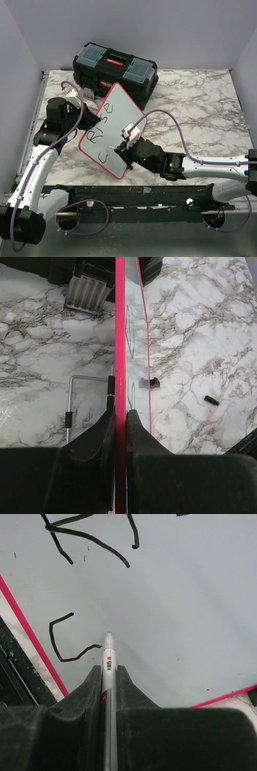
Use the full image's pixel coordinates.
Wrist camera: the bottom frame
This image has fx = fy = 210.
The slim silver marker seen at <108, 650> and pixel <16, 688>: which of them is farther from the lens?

Pixel <16, 688>, it's more distant.

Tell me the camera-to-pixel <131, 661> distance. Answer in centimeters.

Depth: 22.1 centimeters.

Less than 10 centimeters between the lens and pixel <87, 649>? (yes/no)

no

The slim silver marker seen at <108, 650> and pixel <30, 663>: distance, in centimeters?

About 24.9 centimeters, straight-line.

